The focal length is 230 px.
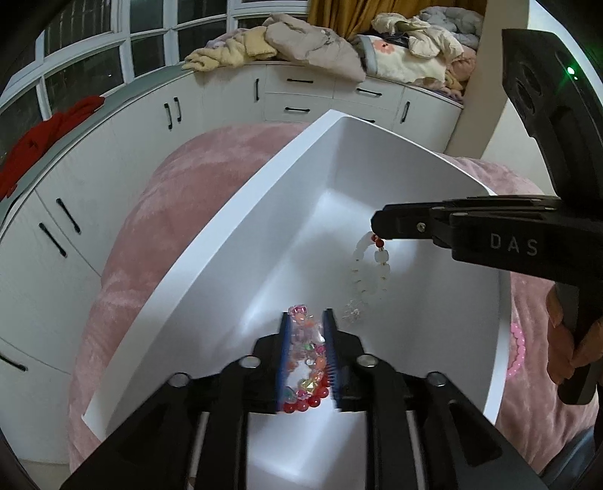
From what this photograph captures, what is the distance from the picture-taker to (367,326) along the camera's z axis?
7.57 inches

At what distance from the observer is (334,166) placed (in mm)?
233

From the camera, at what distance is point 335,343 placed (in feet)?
0.302

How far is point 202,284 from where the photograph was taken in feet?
0.333

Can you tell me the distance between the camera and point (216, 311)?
0.128 metres

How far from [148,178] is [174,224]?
2.558ft

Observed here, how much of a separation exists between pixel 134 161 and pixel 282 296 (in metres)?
0.844

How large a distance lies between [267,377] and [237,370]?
0.011 meters

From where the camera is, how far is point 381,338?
7.38 inches

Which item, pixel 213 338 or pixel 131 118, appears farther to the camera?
pixel 131 118

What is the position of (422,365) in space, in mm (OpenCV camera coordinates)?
(98, 87, 159)

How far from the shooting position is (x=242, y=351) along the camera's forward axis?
0.169 metres

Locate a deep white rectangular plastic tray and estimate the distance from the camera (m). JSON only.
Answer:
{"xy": [211, 241], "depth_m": 0.103}

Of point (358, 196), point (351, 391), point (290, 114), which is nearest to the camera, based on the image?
point (351, 391)

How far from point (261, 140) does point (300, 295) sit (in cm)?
22.4

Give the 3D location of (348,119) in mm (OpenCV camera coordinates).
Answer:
(42, -131, 185)

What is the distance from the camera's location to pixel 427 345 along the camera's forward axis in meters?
0.169

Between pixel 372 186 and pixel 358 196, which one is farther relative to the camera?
pixel 358 196

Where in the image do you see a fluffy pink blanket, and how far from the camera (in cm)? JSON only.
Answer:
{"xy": [181, 196], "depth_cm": 24.3}
